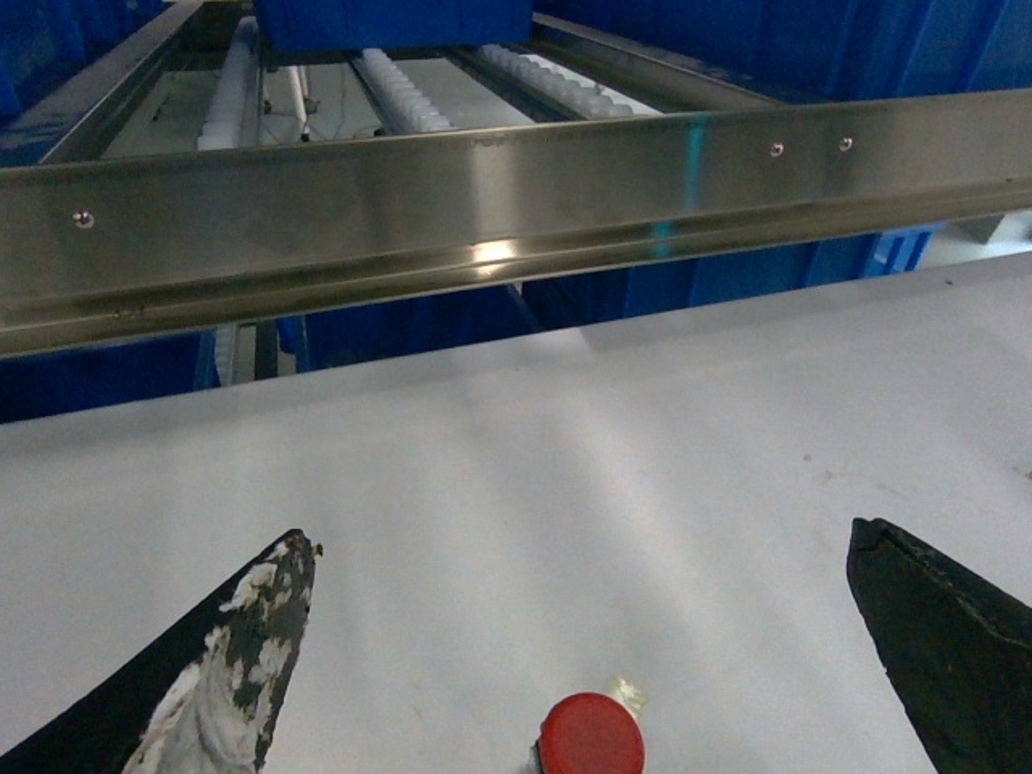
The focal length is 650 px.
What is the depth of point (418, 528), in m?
0.381
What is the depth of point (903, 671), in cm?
9.1
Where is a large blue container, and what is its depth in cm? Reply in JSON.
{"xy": [299, 24], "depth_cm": 75.2}
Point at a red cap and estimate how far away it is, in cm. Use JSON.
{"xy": [589, 734], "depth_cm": 23.1}
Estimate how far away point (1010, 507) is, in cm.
42.1
